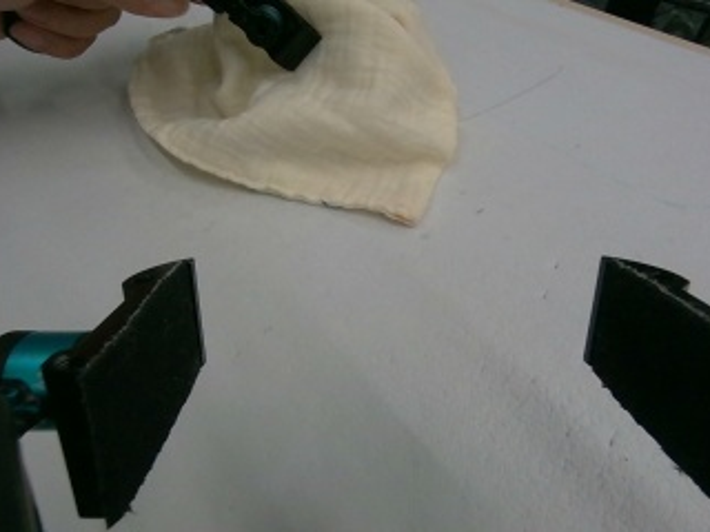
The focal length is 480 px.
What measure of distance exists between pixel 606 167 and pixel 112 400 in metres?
0.259

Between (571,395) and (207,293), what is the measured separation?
133 millimetres

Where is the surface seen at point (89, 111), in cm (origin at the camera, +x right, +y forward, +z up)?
(-15.0, 26.7, 8.7)

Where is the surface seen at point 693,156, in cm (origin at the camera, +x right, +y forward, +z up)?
(18.4, 26.5, 6.0)

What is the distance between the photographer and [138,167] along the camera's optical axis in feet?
0.768

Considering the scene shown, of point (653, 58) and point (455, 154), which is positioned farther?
point (653, 58)

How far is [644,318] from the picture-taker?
0.085m

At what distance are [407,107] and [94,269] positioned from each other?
157 mm

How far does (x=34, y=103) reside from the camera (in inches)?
10.70

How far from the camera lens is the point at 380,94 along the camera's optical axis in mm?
230

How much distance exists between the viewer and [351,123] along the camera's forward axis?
228 millimetres

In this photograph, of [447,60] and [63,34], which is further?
[447,60]

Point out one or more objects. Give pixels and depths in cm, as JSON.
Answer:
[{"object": "cloth", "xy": [340, 109], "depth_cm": 22.8}]

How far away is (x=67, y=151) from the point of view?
0.788ft

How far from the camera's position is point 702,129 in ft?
0.936

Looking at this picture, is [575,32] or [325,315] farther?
[575,32]

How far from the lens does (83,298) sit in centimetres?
17.8

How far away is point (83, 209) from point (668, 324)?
220 mm
